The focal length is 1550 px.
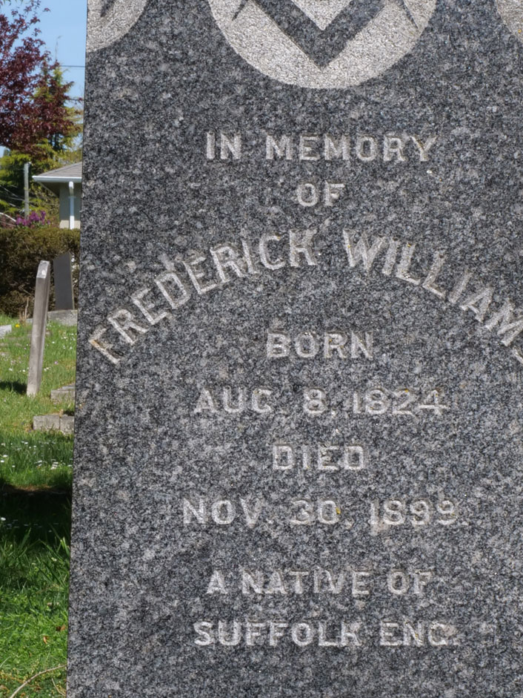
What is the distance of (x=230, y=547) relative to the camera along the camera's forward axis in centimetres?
247

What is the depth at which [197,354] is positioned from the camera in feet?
8.19

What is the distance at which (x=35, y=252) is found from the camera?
31.6m

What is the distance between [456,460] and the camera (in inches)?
97.4

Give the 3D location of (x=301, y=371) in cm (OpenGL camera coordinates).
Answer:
(7, -4, -250)

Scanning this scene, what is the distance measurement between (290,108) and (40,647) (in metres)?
4.07

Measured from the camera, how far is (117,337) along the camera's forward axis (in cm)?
250

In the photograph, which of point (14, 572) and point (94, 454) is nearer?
point (94, 454)

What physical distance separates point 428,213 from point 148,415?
1.81ft

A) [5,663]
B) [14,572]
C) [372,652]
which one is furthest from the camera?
[14,572]

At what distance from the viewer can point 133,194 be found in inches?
99.6

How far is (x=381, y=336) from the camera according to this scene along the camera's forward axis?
250 cm

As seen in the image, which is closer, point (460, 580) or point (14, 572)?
point (460, 580)

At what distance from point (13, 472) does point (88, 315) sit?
7482mm

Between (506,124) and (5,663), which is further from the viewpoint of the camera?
(5,663)

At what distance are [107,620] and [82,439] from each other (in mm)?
292

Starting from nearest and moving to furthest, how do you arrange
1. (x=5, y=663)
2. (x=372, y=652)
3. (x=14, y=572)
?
(x=372, y=652)
(x=5, y=663)
(x=14, y=572)

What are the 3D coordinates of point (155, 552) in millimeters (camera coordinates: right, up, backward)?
(-170, -326, -2466)

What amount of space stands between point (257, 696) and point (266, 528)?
0.88 feet

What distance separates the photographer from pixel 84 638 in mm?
2450

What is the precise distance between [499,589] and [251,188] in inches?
29.8

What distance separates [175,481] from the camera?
2479mm

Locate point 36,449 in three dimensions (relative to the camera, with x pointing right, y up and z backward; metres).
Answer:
(-1.59, -0.71, -11.03)
